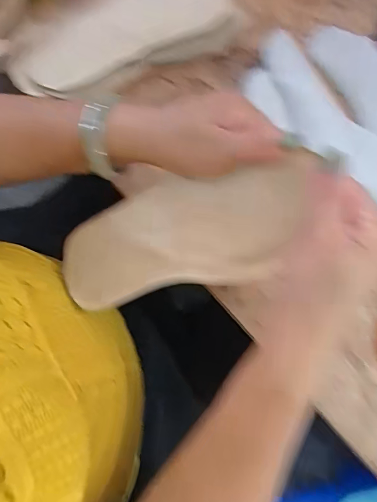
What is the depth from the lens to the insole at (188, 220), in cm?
30.5
